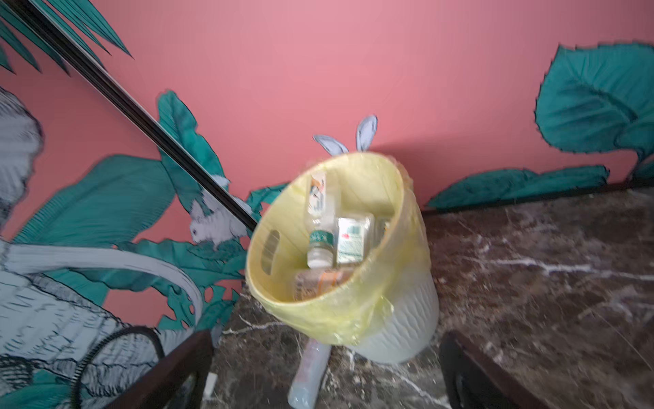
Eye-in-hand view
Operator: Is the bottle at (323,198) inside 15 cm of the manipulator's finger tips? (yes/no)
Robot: No
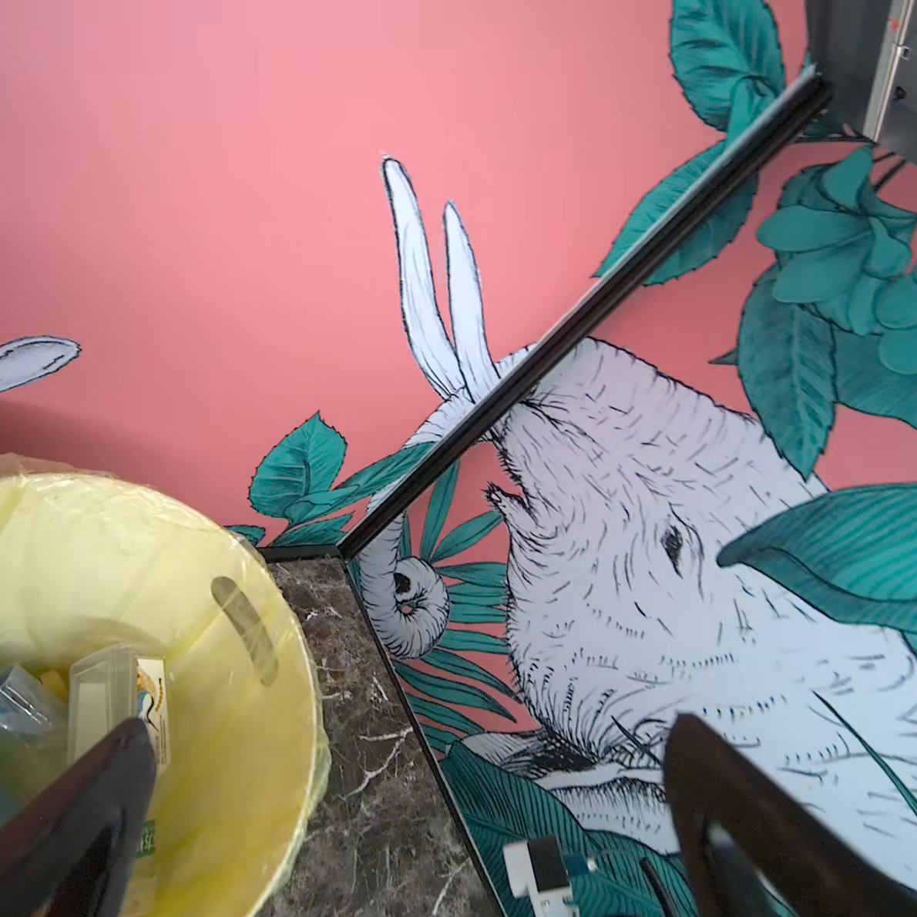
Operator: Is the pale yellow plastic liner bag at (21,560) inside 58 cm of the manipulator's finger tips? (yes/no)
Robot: Yes
